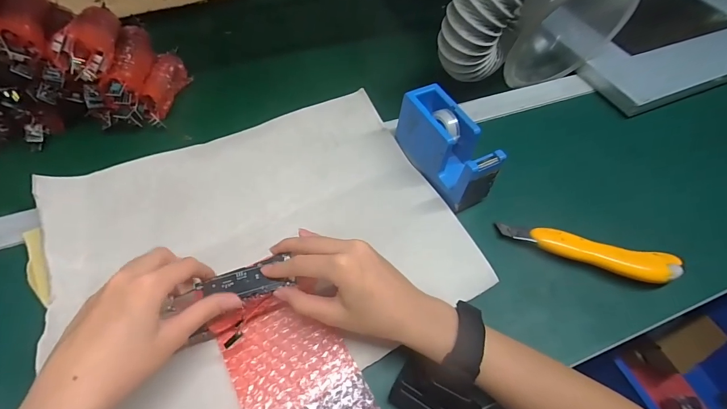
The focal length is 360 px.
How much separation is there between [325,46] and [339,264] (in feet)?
1.479

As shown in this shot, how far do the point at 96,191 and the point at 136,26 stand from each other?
242 mm

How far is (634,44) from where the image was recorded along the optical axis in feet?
1.950

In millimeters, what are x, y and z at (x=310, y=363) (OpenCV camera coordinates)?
(-45, 136, 307)

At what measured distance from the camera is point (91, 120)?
46.9cm

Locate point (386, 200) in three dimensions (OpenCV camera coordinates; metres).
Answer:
(0.026, -0.004, 0.405)

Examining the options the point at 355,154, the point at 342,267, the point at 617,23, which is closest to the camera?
the point at 342,267

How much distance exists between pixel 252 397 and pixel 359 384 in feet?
0.288

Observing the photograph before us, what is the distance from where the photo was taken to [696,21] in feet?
2.087

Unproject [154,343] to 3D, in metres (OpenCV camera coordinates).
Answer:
(-0.138, 0.092, 0.237)

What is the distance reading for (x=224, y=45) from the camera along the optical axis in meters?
0.581

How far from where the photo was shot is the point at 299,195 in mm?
410

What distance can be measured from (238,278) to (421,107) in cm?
25.5

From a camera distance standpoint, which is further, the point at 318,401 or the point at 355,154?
the point at 355,154

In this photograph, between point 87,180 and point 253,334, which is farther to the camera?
point 87,180

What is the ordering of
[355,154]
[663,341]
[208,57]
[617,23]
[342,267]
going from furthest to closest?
[663,341]
[208,57]
[617,23]
[355,154]
[342,267]

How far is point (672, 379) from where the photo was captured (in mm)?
958

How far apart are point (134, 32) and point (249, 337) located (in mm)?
424

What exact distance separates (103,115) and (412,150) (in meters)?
0.395

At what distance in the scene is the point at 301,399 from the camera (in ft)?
0.957

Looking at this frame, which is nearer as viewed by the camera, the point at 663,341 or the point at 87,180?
the point at 87,180

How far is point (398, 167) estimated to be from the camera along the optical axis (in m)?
0.432

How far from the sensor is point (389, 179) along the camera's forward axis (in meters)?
0.422
